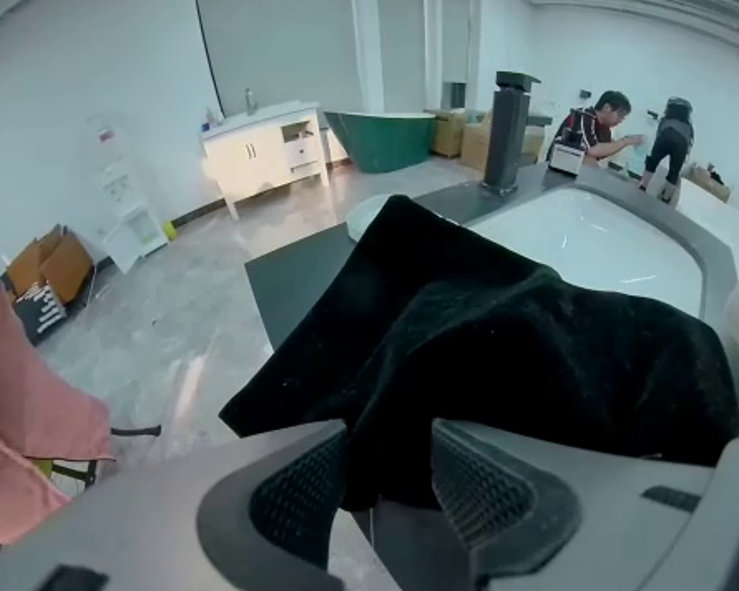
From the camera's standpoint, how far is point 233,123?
170.4 centimetres

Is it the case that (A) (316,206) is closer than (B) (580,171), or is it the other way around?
(B) (580,171)

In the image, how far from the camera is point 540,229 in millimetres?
297

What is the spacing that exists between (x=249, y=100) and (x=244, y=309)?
193.1 cm

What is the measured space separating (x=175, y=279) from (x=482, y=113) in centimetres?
352.0

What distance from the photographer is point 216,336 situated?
47.53 inches

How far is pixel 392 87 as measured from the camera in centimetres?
252.9

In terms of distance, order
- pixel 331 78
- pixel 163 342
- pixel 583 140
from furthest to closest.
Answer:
1. pixel 331 78
2. pixel 163 342
3. pixel 583 140

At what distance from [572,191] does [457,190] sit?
0.245 metres

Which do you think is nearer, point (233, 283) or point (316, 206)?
point (233, 283)

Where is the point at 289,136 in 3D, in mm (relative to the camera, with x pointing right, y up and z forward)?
(-725, 1413, 2001)

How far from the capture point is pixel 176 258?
1803 millimetres

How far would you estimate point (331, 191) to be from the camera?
2288 mm

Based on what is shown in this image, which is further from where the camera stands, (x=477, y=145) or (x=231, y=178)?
(x=477, y=145)

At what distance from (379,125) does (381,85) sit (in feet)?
2.991

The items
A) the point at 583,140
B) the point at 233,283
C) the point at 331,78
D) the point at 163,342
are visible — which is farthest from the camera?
the point at 331,78

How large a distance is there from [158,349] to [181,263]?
2.745ft

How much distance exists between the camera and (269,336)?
0.202 m

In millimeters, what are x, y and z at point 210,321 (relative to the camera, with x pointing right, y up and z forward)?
(-886, -140, 1281)

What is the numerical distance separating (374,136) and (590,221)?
2.317 meters

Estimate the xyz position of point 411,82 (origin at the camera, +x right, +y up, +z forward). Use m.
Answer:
(0.480, 2.692, 2.585)

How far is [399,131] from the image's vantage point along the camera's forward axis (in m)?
2.208

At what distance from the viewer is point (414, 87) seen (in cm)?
264.4
